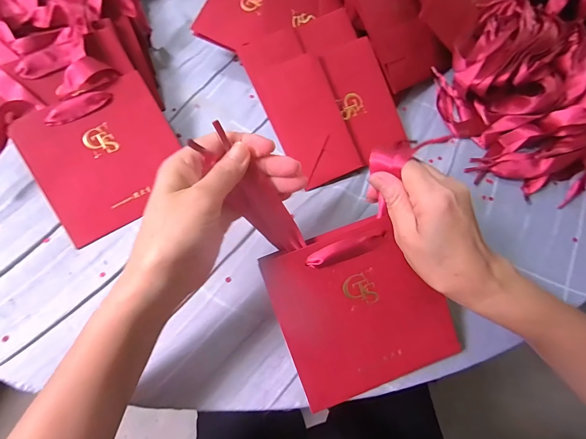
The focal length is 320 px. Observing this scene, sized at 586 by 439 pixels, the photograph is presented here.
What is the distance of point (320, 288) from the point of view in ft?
0.83

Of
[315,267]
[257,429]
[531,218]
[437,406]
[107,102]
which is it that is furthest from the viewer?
[437,406]

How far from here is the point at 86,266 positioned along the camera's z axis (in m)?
0.30

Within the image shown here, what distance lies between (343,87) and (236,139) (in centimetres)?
19.6

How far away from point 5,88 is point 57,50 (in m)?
0.06

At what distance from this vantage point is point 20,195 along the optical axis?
1.060 ft

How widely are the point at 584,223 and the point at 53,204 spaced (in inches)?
22.16

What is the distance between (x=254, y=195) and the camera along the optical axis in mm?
236

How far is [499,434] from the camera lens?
0.96 meters

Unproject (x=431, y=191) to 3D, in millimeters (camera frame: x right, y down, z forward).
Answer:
(94, -19, 224)

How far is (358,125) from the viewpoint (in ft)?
1.21

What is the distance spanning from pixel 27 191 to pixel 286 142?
28.1 cm

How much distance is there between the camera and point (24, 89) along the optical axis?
314 mm

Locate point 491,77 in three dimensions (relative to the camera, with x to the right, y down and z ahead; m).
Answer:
(0.219, -0.157, 0.366)

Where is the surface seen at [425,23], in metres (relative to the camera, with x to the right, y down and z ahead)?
(0.154, -0.229, 0.382)

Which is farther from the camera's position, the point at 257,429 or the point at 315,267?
the point at 257,429

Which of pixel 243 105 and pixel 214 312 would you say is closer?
pixel 214 312

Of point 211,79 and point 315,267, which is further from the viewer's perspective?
point 211,79

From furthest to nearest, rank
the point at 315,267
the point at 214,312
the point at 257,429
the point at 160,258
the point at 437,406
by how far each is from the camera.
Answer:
the point at 437,406 > the point at 257,429 > the point at 214,312 > the point at 315,267 > the point at 160,258

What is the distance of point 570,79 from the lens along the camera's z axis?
383 millimetres

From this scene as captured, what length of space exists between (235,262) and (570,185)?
0.39 meters

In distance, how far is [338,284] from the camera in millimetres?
256

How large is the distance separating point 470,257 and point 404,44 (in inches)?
11.16
